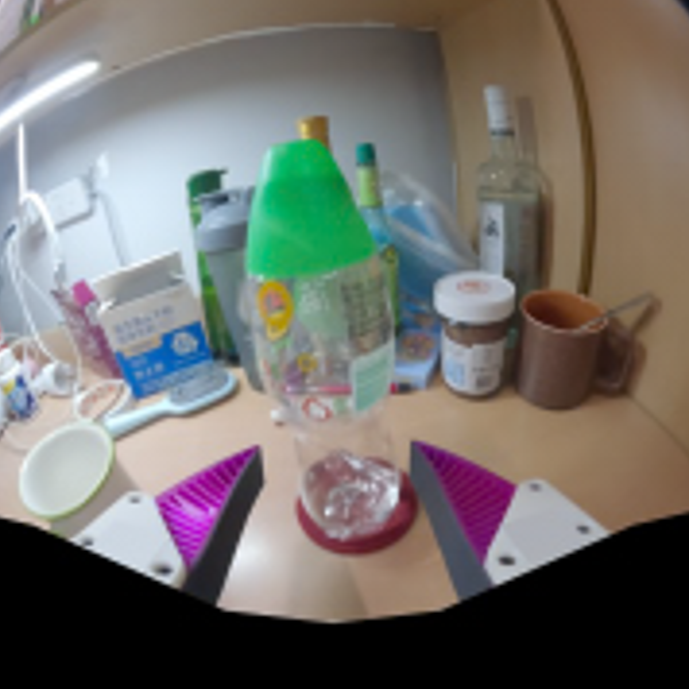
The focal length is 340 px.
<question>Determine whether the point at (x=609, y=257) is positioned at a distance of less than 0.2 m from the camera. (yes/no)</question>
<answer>no</answer>
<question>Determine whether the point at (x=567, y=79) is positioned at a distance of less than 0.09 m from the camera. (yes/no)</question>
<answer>no</answer>
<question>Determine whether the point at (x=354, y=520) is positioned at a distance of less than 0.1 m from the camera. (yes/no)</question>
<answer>no</answer>
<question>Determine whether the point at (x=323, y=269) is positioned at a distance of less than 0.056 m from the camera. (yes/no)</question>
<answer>no</answer>
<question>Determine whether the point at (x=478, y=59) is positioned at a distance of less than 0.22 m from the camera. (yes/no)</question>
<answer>no</answer>
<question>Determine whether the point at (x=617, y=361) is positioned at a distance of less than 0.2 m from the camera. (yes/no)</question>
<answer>no</answer>
